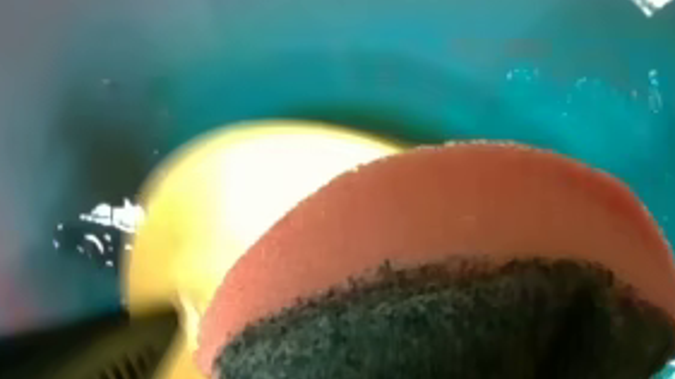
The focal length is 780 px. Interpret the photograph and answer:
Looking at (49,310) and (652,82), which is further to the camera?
(49,310)

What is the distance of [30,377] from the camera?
249mm

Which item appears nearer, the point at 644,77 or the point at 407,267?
the point at 407,267

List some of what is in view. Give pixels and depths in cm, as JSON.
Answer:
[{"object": "plate", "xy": [202, 200], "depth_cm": 27.8}]

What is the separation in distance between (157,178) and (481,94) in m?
0.14

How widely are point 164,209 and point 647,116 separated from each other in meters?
0.17

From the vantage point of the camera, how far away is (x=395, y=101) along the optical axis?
228mm

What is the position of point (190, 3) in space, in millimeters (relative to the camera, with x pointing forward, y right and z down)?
(253, -45, -59)

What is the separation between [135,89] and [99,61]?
17 mm

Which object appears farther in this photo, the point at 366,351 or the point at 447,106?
the point at 447,106

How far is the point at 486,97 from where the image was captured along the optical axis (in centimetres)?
21.1

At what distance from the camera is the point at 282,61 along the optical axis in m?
0.24

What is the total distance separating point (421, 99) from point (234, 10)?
0.07m

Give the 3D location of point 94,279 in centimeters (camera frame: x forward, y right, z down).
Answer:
(34.2, -9.7, 3.7)

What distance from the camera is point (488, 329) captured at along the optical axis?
0.217ft

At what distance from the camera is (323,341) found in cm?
7.2

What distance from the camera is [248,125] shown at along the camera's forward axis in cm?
26.2

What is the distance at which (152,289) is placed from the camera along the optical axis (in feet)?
0.99
